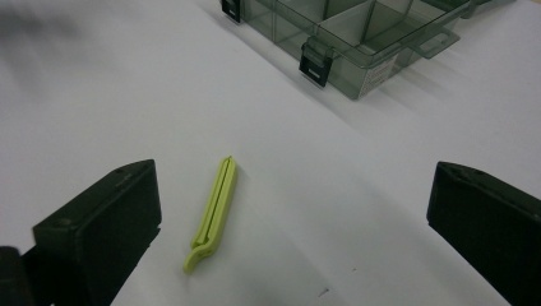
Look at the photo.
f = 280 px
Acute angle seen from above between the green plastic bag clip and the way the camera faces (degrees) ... 12 degrees
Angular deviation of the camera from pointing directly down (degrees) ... 36 degrees
